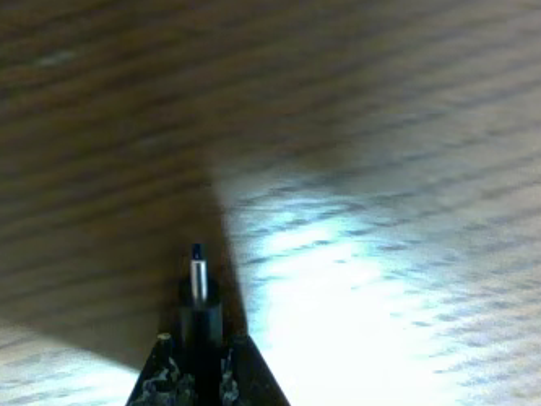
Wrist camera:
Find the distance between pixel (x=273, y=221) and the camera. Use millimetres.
roughly 86 millimetres
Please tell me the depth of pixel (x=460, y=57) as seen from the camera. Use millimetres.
roughly 79 millimetres
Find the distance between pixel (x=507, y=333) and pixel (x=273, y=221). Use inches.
roughly 1.9 inches
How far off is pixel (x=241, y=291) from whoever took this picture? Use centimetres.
roughly 9.0 centimetres
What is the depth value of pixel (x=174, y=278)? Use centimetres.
roughly 8.7 centimetres
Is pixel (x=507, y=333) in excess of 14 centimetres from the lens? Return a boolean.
false
